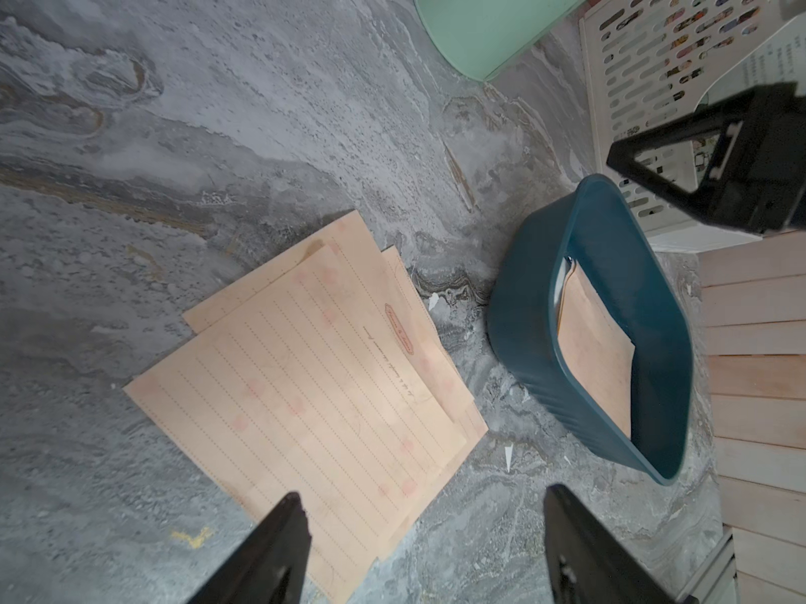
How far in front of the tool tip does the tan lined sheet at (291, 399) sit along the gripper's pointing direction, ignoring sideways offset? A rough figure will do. 7 cm.
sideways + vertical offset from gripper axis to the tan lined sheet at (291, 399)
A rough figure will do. Left by 7 cm, down by 3 cm.
